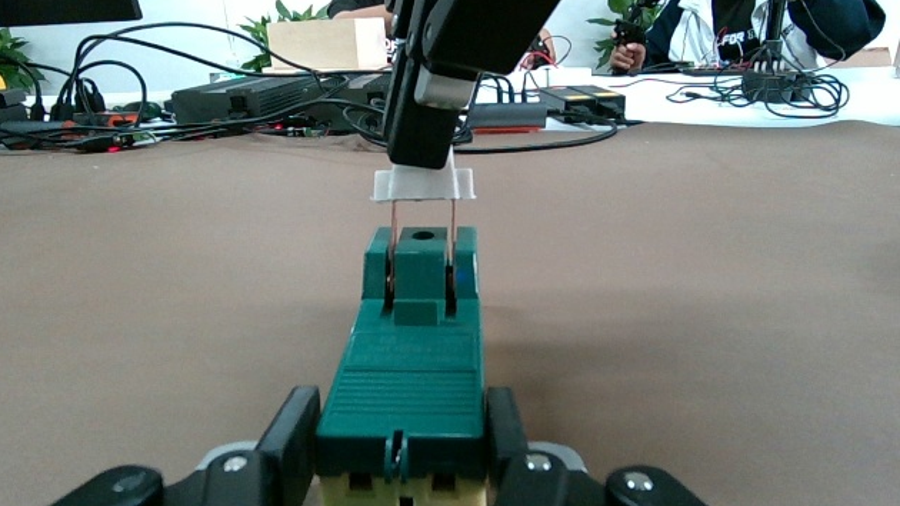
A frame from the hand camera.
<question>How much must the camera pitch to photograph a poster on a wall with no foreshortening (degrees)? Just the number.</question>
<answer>23</answer>
